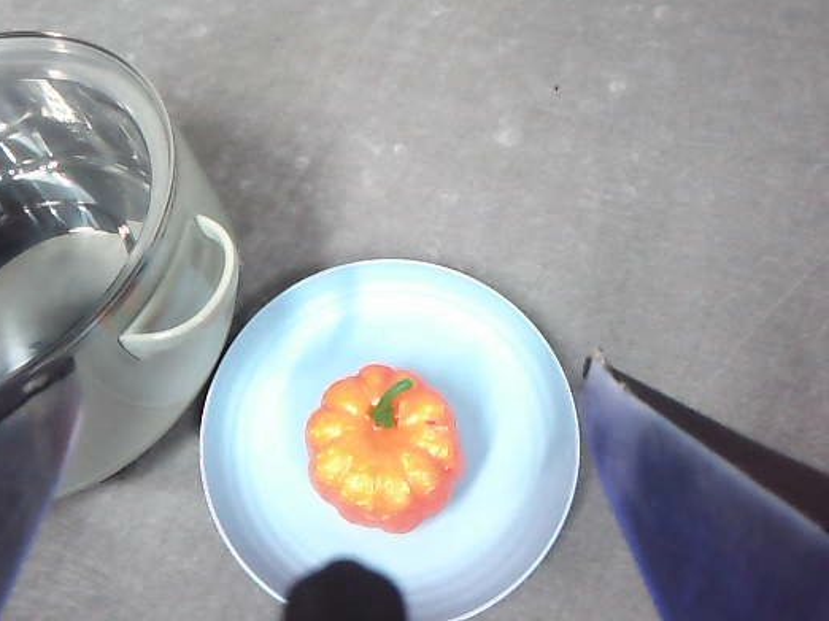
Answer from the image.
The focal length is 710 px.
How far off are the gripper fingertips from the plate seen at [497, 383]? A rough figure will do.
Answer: roughly 29 cm
